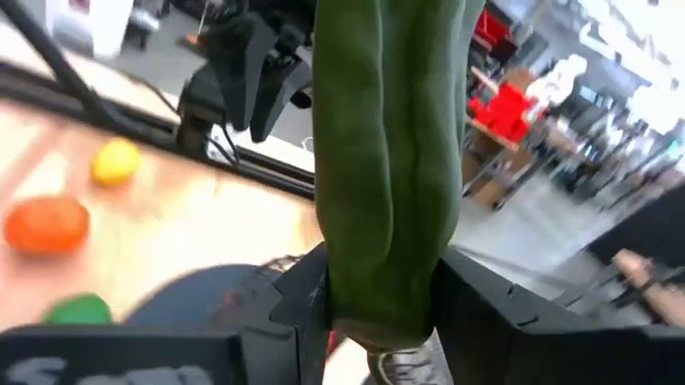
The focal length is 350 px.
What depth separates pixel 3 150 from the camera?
0.460m

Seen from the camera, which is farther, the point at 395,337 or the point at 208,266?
the point at 208,266

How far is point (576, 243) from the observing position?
4.553 m

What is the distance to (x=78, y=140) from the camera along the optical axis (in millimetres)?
535

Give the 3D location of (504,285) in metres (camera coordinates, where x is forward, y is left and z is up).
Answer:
(0.073, -0.034, -0.019)

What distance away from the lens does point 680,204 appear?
251.7 centimetres

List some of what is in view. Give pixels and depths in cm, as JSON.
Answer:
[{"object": "green cucumber", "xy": [391, 160], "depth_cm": 8.2}]

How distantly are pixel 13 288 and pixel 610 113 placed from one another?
5445mm

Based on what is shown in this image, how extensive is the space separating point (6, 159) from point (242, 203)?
0.323 metres

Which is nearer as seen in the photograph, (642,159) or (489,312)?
(489,312)

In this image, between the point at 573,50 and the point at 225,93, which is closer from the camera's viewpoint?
the point at 225,93

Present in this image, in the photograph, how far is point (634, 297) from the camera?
2278 millimetres

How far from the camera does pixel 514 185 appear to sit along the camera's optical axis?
3653 millimetres

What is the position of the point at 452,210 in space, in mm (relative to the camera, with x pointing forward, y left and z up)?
(84, -26, -4)

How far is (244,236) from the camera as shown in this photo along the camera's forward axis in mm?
583

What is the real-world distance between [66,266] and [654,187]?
556.3 cm

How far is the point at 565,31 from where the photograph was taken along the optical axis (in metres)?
4.445

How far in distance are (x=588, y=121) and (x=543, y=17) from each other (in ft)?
4.978
